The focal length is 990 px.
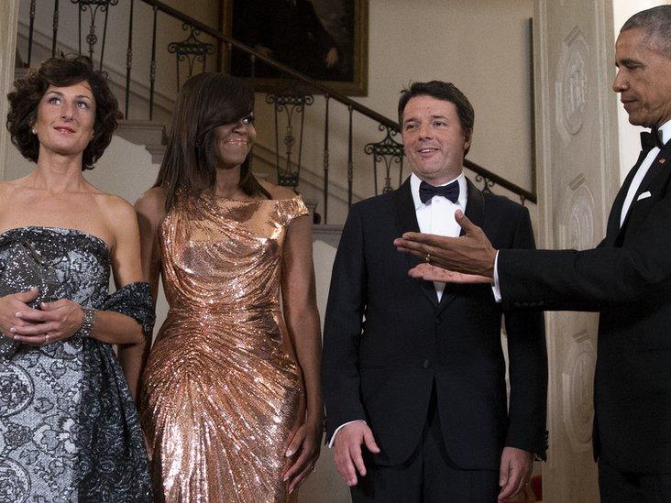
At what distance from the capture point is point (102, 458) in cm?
243

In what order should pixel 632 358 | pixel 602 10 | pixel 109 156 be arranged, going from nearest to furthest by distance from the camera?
pixel 632 358, pixel 602 10, pixel 109 156

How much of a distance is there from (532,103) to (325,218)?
2726mm

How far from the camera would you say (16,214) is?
257 centimetres

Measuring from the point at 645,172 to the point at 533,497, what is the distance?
2406 millimetres

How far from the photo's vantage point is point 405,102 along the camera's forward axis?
2.85 metres

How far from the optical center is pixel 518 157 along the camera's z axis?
8.64 meters

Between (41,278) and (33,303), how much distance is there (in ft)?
0.24

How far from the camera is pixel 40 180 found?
2.69m

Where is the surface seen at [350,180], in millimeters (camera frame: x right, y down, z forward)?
(115, -543, 7488)

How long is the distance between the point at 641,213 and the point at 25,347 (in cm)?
150

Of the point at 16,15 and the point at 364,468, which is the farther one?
the point at 16,15

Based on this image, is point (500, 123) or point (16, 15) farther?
point (500, 123)

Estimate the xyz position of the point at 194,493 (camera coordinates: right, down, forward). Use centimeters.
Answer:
(-38, 66, 269)

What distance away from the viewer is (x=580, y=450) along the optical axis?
11.0 ft

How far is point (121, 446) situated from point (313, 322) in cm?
74

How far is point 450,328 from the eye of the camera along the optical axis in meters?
2.56

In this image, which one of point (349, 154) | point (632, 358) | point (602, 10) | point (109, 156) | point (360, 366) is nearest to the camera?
point (632, 358)

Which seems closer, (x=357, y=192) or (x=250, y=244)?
(x=250, y=244)

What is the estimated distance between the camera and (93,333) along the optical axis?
8.03 ft

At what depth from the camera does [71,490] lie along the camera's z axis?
2318 millimetres

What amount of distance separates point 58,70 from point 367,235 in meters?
0.96

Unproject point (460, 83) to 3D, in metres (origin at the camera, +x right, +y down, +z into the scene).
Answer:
(1.10, -1.48, 8.69)
